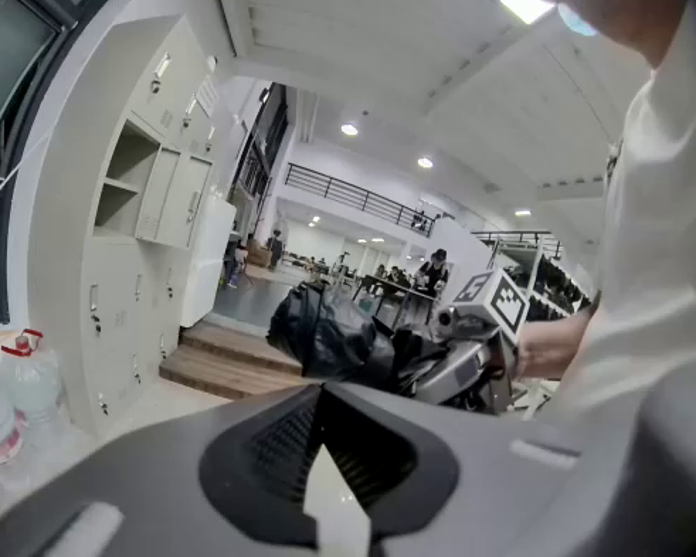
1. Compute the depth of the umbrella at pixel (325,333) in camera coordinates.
1.08m
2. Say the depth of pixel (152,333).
0.90m
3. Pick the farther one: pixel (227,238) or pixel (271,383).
pixel (227,238)
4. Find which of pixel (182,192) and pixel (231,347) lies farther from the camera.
pixel (231,347)
